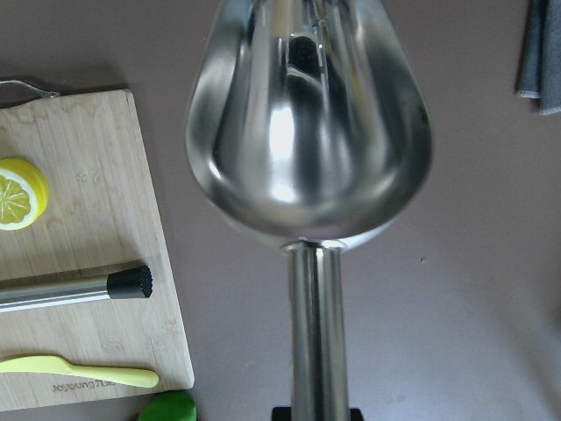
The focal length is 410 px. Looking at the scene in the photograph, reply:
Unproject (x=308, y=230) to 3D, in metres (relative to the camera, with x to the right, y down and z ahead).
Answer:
(0.007, 0.006, 0.113)

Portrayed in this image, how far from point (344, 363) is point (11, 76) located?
0.395 meters

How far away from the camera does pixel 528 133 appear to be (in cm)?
40.4

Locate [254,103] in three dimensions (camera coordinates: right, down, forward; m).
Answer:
(-0.008, -0.031, 0.119)

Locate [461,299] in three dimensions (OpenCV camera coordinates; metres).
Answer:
(0.206, 0.103, 0.464)

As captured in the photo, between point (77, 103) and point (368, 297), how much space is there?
351 millimetres

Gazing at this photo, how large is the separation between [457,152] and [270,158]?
344mm

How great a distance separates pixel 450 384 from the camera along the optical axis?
50.5cm

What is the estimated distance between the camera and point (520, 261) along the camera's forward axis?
0.453 m

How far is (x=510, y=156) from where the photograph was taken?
41.1 cm

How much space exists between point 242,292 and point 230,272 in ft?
0.092

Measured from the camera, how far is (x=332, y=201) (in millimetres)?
114

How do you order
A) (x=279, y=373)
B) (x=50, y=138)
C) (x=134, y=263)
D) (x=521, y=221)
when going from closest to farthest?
(x=50, y=138) < (x=134, y=263) < (x=521, y=221) < (x=279, y=373)

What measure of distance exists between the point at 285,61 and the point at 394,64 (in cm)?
3.7

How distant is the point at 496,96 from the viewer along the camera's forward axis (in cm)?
39.0

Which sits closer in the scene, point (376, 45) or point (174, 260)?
point (376, 45)

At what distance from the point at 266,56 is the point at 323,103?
0.023 meters

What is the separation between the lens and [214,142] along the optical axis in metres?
0.125

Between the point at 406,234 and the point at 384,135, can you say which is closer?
the point at 384,135

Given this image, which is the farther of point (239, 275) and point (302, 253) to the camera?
point (239, 275)

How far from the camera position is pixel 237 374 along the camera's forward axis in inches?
18.88

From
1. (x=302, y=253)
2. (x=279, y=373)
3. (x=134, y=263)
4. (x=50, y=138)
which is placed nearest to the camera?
(x=302, y=253)

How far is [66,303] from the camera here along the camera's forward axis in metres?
0.392
